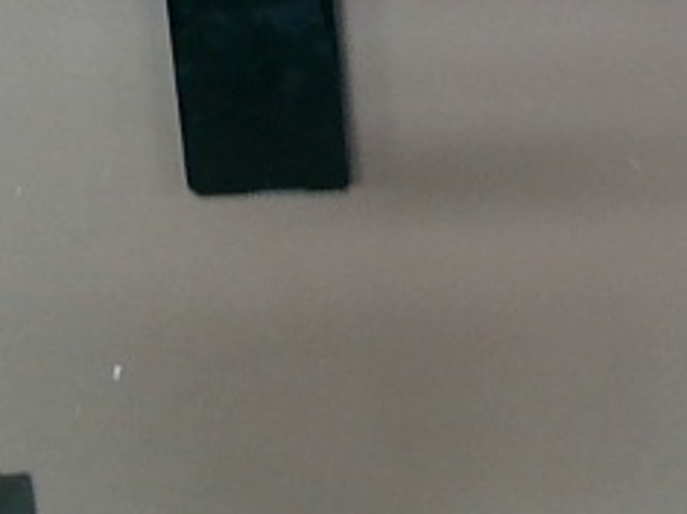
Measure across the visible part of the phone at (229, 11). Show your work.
Actual size ≈ 7.2 cm
Edges: (167, 17), (338, 3)
Size in pixels = √((338 − 167)² + (17 − 3)²) = 172 px
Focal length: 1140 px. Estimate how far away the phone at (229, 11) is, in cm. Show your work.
Depth = focal length × actual size ÷ size in pixels = 1140 × 7.2 ÷ 172 = 47.7 cm
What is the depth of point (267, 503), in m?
0.544
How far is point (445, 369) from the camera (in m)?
0.526
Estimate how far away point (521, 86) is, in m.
0.490
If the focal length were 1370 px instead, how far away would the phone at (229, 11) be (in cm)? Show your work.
Depth = focal length × actual size ÷ size in pixels = 1370 × 7.2 ÷ 172 = 57.3 cm
